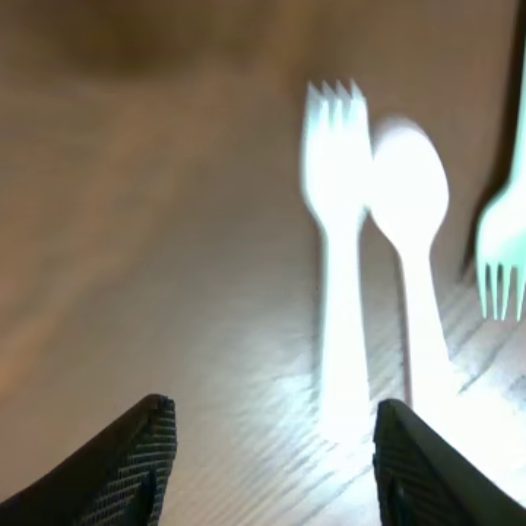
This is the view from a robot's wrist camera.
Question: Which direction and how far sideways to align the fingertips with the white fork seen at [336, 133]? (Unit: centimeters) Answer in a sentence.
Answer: The lateral offset of the white fork seen at [336, 133] from the gripper fingertips is 2.6 centimetres right.

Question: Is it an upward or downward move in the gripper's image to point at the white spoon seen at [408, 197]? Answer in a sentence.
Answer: In my own camera frame, to point at the white spoon seen at [408, 197] I have to go up.

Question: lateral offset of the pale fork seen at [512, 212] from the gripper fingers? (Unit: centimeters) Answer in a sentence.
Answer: In the left-right direction, the pale fork seen at [512, 212] is displaced from the claw by 10.2 centimetres right.

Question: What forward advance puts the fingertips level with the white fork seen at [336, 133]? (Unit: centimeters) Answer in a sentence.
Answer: The gripper's remaining advance to be level with the white fork seen at [336, 133] is 13.1 centimetres.

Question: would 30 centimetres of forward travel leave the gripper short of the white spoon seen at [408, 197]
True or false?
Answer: false

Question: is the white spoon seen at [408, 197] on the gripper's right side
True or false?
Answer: true

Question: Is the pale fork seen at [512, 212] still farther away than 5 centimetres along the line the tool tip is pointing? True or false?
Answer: true

